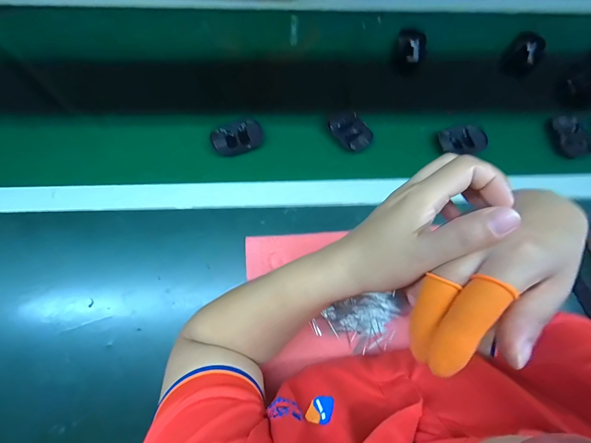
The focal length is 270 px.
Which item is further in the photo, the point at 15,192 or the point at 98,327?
the point at 15,192

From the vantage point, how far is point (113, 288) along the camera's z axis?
38.7 centimetres

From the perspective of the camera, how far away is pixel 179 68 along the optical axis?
0.573 m

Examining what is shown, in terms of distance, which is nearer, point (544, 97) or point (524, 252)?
point (524, 252)

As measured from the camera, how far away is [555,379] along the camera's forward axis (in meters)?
0.224

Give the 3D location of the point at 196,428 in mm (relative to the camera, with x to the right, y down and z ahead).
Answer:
(-66, 139, 184)

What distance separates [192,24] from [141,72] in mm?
148

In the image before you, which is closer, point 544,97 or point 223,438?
point 223,438

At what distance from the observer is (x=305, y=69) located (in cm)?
64.5

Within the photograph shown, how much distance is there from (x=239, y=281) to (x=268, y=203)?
128mm

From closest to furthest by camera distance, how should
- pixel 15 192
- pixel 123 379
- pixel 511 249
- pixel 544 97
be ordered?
pixel 511 249
pixel 123 379
pixel 15 192
pixel 544 97

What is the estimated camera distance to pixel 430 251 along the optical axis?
17.1 cm

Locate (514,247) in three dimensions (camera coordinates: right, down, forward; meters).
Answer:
(0.124, 0.015, 0.158)

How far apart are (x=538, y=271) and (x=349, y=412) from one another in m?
0.174

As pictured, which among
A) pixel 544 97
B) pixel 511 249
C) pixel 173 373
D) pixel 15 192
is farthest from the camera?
pixel 544 97

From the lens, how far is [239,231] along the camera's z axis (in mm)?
423

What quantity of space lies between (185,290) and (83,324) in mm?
140

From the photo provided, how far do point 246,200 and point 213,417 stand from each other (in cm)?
29.7

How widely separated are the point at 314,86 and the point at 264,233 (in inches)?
16.92

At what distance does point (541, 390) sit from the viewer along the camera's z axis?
0.230 m

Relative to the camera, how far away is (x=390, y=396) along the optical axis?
252mm

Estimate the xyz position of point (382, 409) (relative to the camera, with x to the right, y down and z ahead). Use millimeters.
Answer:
(73, 160, 236)

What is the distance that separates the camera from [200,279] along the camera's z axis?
403mm
